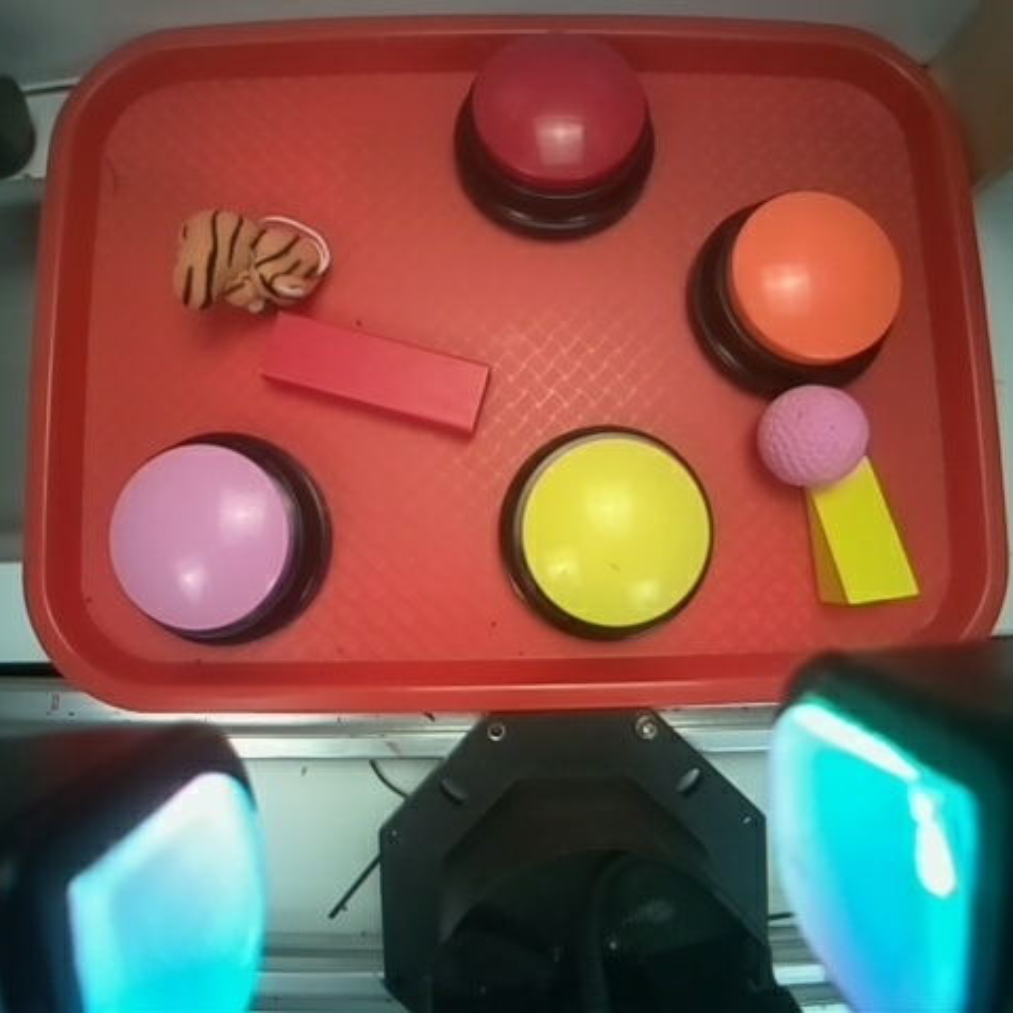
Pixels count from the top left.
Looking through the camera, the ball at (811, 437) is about 10 inches away.
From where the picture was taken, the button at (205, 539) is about 10 inches away.
